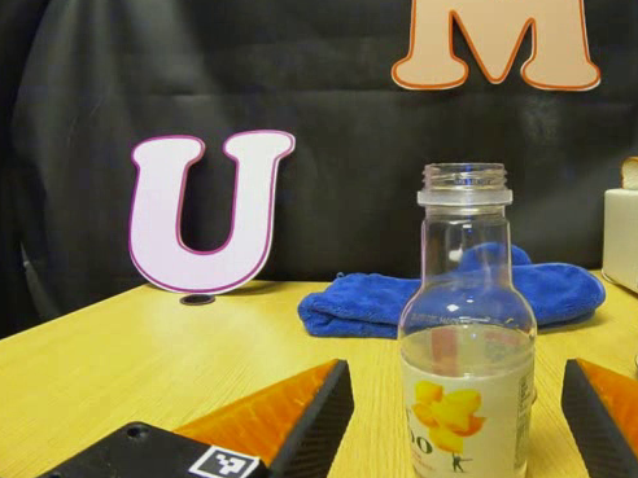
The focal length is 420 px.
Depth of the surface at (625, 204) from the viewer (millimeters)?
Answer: 432 mm, roughly.
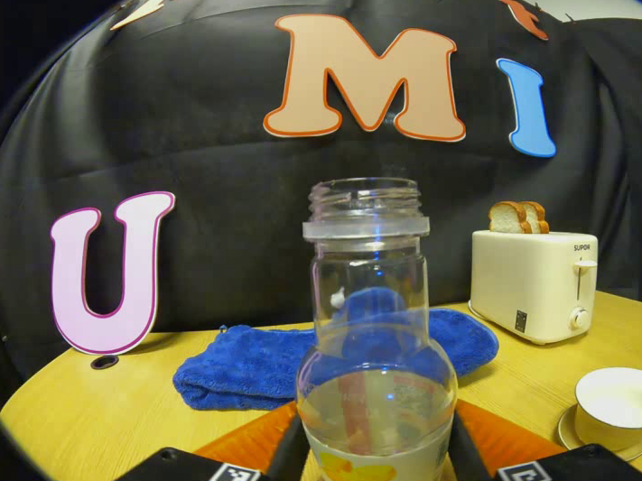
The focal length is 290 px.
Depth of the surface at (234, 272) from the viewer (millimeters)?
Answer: 443 mm, roughly.
